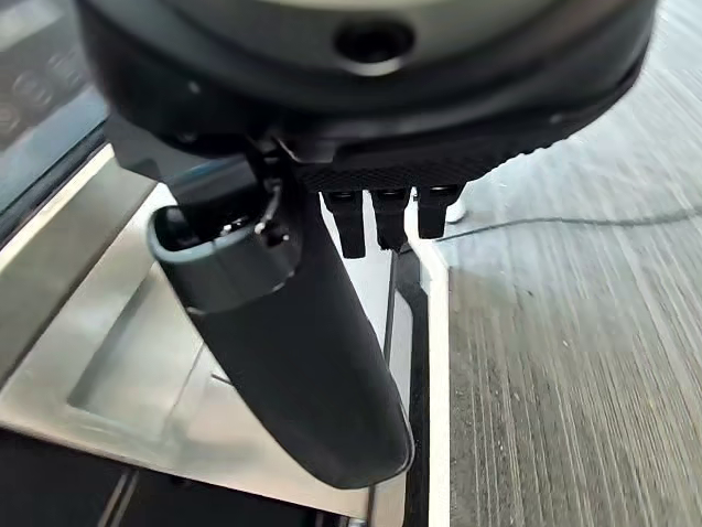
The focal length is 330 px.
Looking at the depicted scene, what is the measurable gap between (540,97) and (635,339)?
656mm

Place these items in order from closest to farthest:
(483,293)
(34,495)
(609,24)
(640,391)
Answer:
(609,24) < (34,495) < (640,391) < (483,293)

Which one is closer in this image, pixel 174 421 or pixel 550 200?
pixel 174 421

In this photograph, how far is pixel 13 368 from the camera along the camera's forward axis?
12.8cm

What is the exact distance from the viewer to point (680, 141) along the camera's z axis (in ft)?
2.303

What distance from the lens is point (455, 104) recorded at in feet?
0.170

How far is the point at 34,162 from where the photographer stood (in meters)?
0.167

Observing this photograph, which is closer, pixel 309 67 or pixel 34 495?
pixel 309 67

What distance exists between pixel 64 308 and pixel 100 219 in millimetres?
51

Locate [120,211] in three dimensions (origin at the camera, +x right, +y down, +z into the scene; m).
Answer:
(-0.124, -0.028, 0.178)

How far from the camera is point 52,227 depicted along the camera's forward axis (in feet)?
0.531

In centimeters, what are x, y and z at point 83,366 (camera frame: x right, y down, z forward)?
(-11.6, 4.5, 14.1)

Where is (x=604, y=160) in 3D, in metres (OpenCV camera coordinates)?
(0.580, -0.236, 0.775)

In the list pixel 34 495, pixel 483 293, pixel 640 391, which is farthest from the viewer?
pixel 483 293

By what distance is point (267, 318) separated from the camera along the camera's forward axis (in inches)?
2.91

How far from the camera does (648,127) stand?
2.513 feet

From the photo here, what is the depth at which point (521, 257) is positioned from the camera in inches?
28.84

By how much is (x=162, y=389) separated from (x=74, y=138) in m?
0.147

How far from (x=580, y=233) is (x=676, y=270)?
0.564 feet

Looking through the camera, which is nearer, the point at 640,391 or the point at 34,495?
the point at 34,495

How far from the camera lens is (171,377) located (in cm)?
17.3

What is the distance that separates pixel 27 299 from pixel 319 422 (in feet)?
0.462

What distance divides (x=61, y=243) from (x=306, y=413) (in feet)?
0.496
